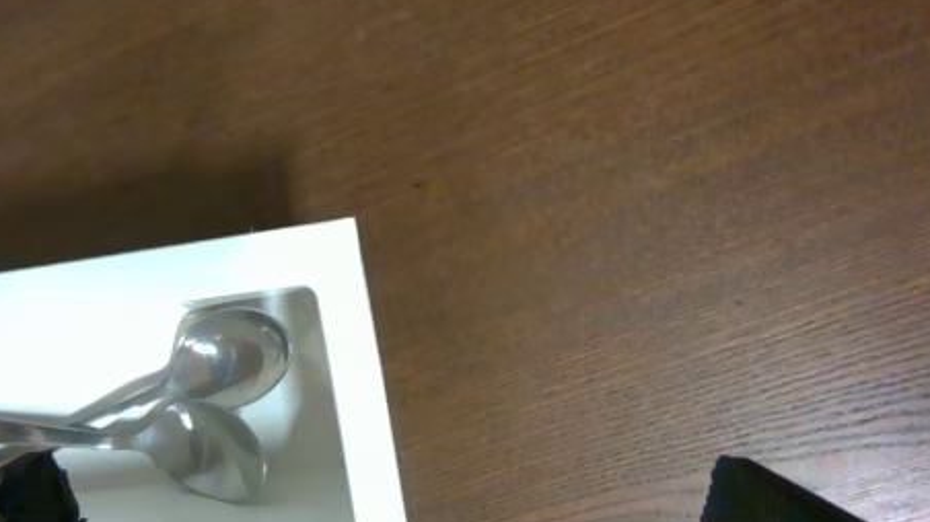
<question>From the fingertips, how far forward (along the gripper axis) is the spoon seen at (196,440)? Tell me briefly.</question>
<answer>Around 14.5 cm to go.</answer>
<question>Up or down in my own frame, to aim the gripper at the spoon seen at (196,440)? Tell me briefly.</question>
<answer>You'd move down.</answer>
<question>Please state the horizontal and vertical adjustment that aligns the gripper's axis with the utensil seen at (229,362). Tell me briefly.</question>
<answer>The gripper should go 6.3 cm left and 8.6 cm down.</answer>
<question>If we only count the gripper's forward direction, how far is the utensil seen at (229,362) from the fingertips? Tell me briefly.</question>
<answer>It's 15.5 cm.</answer>
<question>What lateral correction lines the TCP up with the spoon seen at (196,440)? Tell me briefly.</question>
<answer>About 7.7 cm left, I think.</answer>
